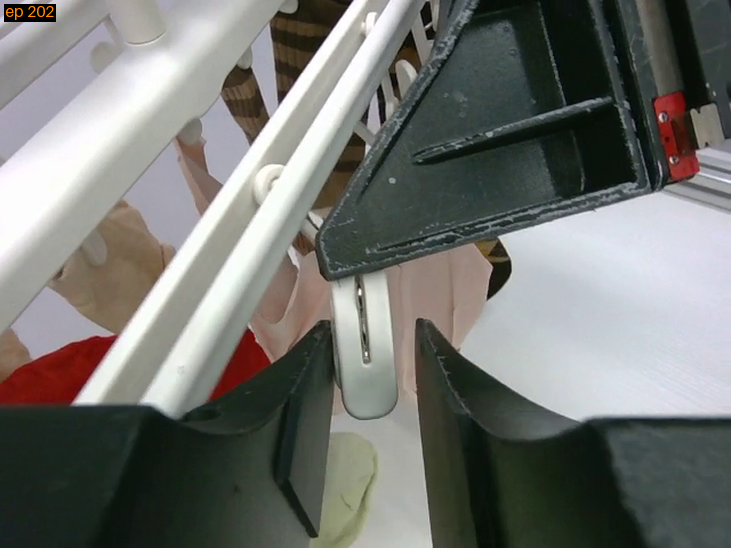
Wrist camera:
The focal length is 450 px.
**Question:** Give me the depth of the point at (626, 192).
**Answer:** 108 mm

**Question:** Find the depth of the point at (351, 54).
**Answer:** 129 mm

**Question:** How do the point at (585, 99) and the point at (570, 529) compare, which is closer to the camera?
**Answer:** The point at (570, 529)

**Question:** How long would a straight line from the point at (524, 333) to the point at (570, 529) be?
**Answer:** 496 mm

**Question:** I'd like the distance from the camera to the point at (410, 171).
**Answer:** 114 mm

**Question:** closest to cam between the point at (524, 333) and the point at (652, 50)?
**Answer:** The point at (652, 50)

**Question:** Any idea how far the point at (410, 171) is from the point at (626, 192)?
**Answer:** 53 mm

